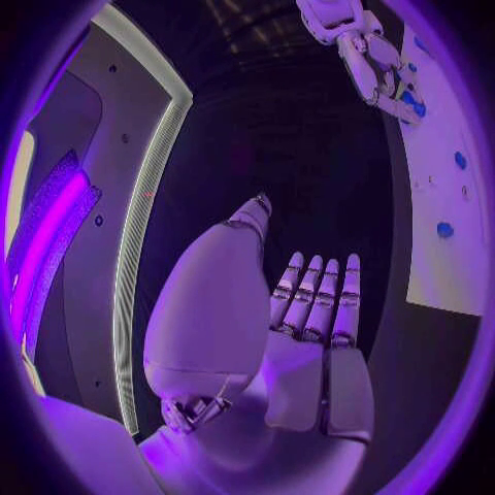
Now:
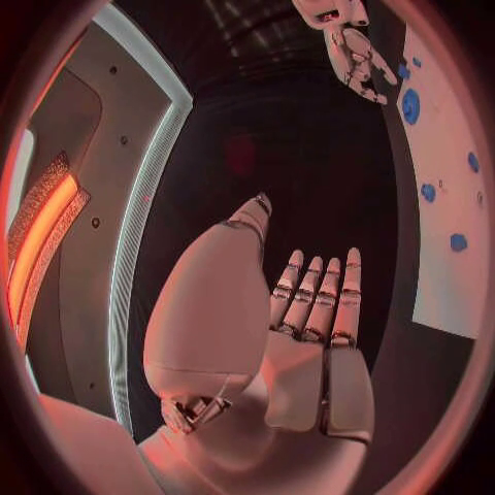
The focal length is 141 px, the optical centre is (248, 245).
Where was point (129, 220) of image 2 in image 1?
[131, 218]
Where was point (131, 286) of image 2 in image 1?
[135, 285]
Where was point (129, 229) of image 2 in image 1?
[132, 227]
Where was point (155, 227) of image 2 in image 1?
[158, 224]
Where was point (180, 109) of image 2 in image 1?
[181, 106]
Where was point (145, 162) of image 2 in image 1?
[146, 160]
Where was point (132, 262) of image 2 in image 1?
[135, 261]
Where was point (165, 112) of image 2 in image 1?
[165, 110]
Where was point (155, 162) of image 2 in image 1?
[156, 160]
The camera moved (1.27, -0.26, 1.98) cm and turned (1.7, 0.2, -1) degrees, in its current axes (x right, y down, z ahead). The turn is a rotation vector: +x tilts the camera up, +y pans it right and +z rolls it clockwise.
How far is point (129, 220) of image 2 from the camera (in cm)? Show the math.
In image 1: (131, 218)
Lens distortion: too large to triangulate
Estimated depth ≈ 92.3 cm
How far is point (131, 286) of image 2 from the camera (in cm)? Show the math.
In image 1: (135, 285)
Lens distortion: too large to triangulate
Estimated depth ≈ 92.2 cm
